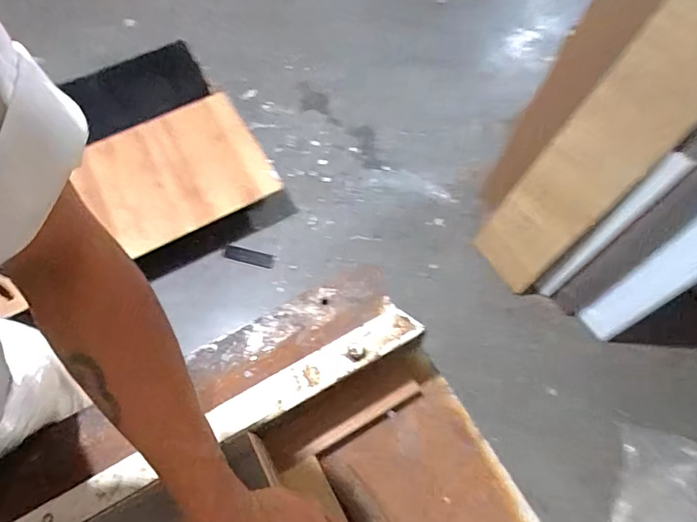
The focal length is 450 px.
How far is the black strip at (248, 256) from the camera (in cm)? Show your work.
Edge pixels: (224, 250), (274, 263)
True size ≈ 18.0 cm
Apparent size = sqrt((274 - 224)^2 + (263 - 250)^2) = 52 px
Depth = focal length * true size / apparent size = 450 * 18.0 / 52 = 155.8 cm
